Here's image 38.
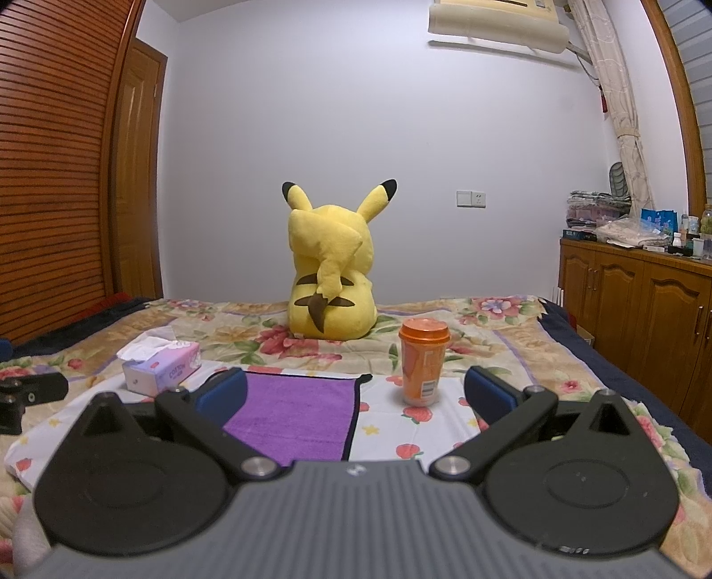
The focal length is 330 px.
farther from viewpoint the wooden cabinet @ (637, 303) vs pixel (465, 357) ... The wooden cabinet @ (637, 303)
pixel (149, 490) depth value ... 0.042 metres
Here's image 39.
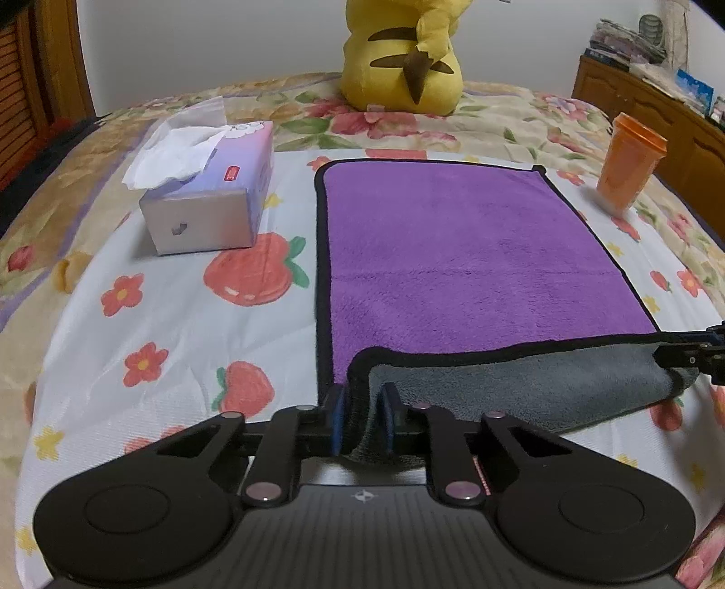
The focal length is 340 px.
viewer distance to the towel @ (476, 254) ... 0.261 metres
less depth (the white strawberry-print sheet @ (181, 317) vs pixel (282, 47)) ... The white strawberry-print sheet @ (181, 317)
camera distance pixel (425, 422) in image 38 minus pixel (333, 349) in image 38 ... -0.343 metres
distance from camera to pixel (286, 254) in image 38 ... 1.903 metres
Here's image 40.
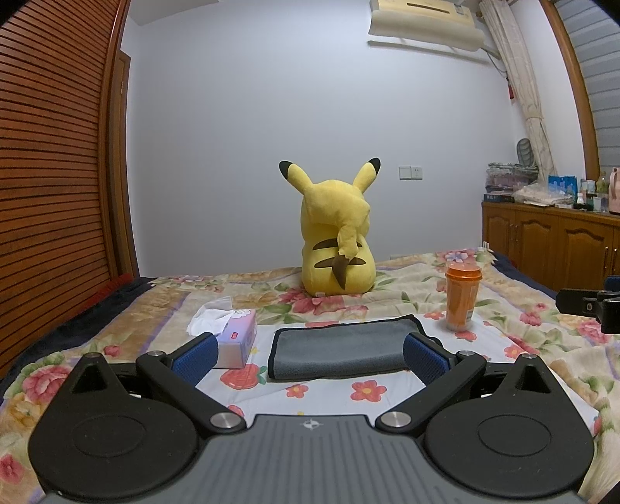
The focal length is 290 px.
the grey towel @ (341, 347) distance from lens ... 0.518 metres
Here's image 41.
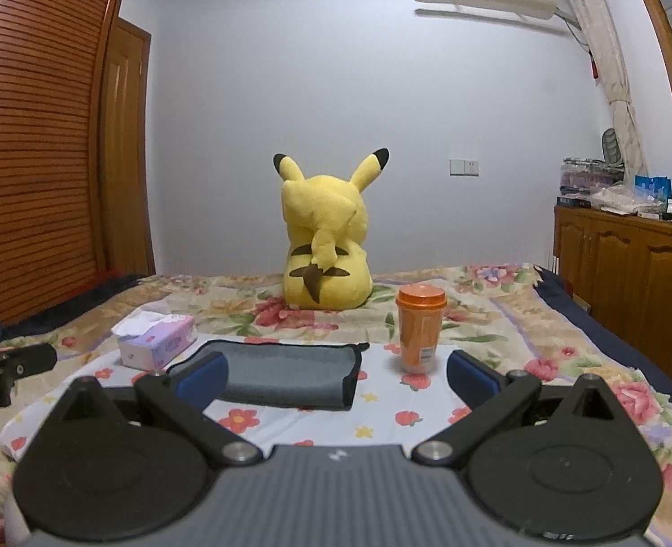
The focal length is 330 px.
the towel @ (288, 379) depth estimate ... 0.485 metres
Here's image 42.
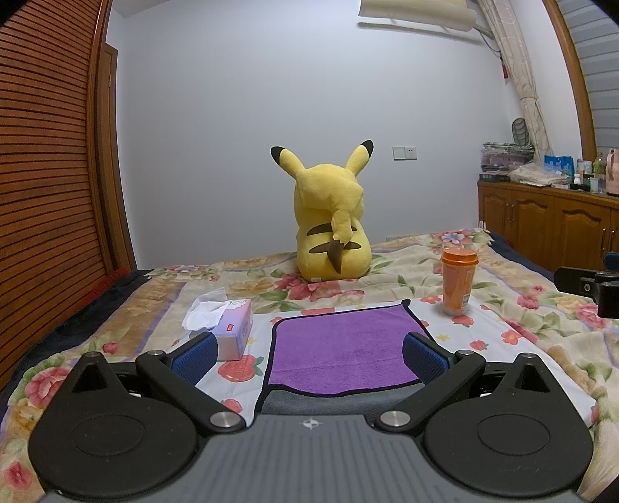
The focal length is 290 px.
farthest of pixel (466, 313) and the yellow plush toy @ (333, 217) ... The yellow plush toy @ (333, 217)
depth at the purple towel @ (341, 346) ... 0.500 metres
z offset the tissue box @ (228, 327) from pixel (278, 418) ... 0.429 metres
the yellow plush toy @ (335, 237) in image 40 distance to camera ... 0.869 metres
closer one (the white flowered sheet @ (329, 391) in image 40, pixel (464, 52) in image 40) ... The white flowered sheet @ (329, 391) in image 40
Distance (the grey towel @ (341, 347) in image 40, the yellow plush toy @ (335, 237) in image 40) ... 0.426 metres
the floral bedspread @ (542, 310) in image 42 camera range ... 0.538 metres
